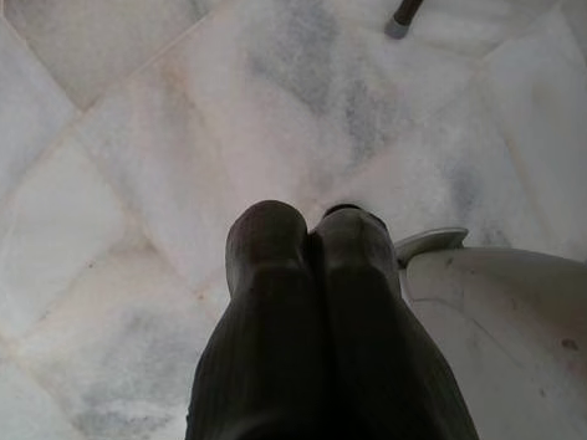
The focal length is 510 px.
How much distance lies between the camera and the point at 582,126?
637 mm

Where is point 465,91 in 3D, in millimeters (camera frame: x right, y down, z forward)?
(212, -160, 636)

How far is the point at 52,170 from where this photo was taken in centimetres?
65.4

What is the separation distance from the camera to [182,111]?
64.3cm

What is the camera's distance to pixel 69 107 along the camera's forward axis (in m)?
0.65

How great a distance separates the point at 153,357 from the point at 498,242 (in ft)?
1.55

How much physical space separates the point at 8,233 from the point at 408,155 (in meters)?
0.54

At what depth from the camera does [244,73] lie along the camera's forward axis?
0.64 metres

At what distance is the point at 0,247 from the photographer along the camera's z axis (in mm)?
666

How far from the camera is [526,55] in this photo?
0.63 m

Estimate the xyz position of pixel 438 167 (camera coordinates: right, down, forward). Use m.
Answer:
(0.180, -0.066, 0.642)

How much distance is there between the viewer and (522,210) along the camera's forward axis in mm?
644

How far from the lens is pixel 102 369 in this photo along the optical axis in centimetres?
67.3

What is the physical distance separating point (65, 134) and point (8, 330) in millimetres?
282

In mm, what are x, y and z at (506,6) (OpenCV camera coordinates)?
(261, -262, 630)

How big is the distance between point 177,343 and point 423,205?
0.37m

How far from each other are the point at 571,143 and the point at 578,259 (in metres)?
0.14

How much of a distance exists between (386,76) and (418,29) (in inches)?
2.75
